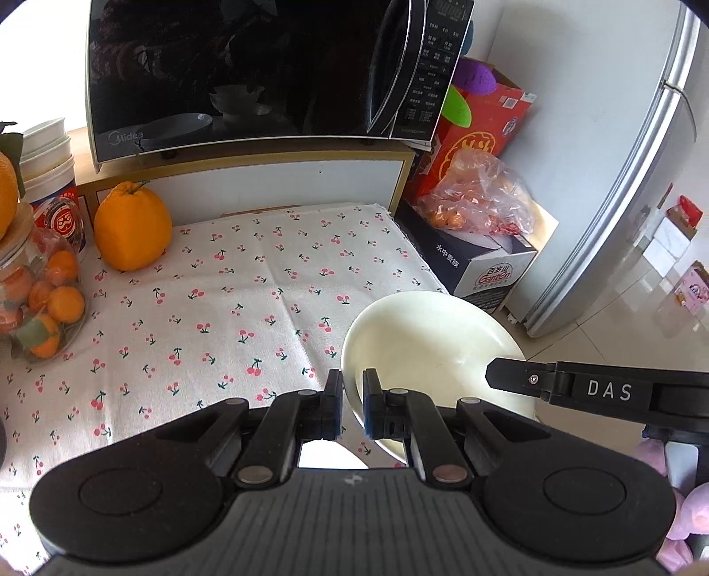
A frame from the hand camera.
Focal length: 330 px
depth reading for the spot at (351, 219)	469 millimeters.
distance between the spot at (102, 156) and the spot at (339, 249)	315 millimeters.
depth to the spot at (339, 249)	423 millimeters.
deeper of the spot at (102, 156) and the spot at (213, 238)	The spot at (213, 238).
Distance (the spot at (415, 169), the spot at (351, 219))	318 millimeters.
